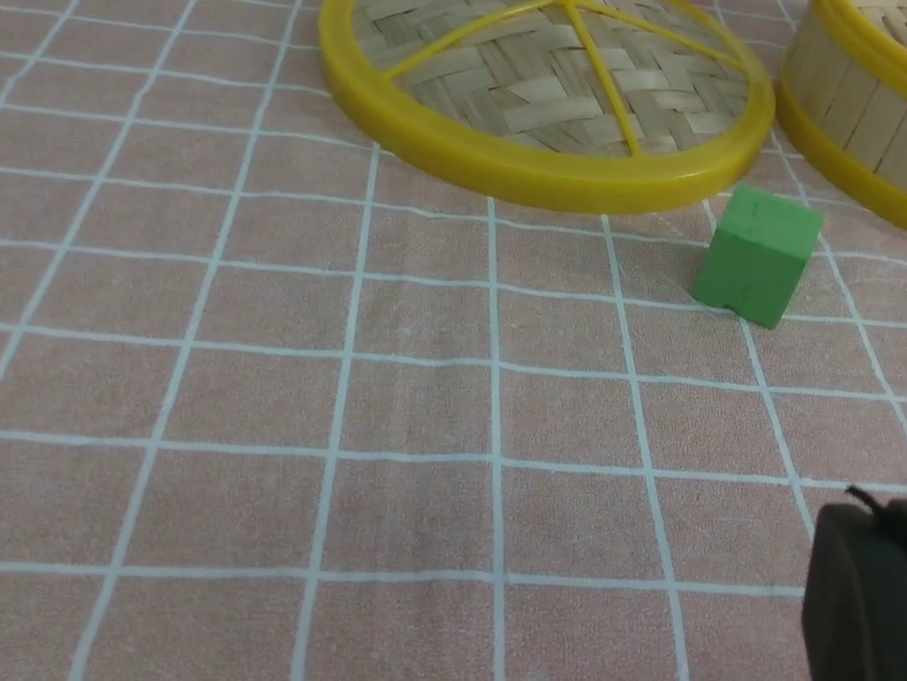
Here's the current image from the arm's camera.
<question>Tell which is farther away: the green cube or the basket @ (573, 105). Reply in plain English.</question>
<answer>Of the pair the green cube and the basket @ (573, 105), the one farther out is the basket.</answer>
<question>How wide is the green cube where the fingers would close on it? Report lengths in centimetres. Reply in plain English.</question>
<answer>Measured across, the green cube comes to 3.4cm.</answer>
